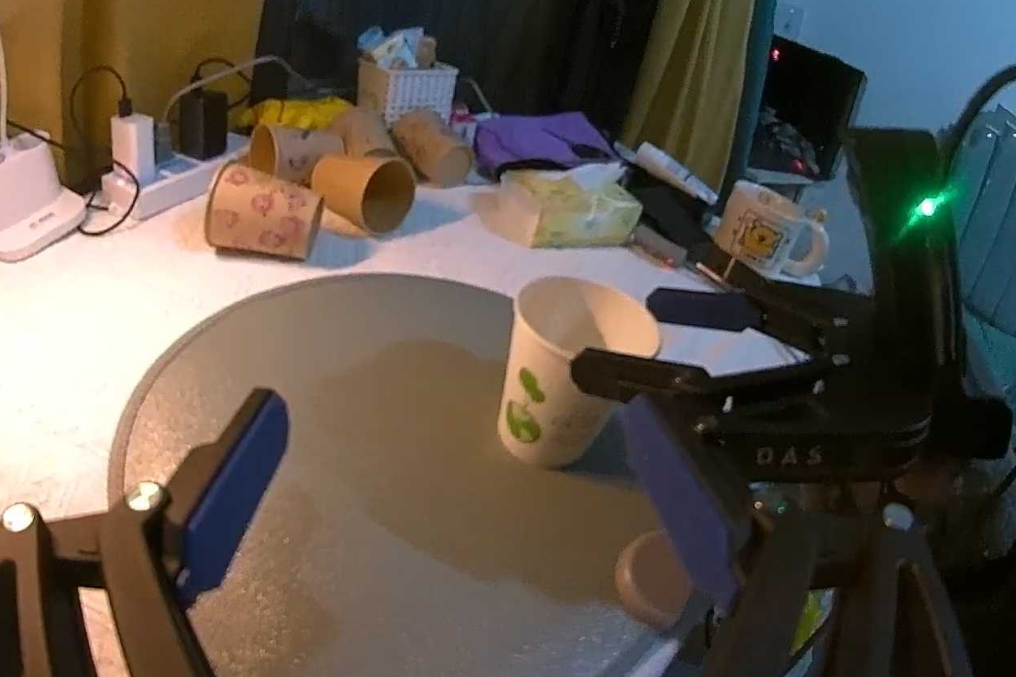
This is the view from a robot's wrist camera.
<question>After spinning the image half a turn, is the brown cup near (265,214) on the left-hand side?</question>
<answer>No.</answer>
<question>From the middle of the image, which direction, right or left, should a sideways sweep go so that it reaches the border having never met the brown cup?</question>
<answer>Right.</answer>
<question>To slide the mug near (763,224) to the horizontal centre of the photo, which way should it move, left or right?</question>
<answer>Left.</answer>
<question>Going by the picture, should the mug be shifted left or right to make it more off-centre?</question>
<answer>Right.</answer>
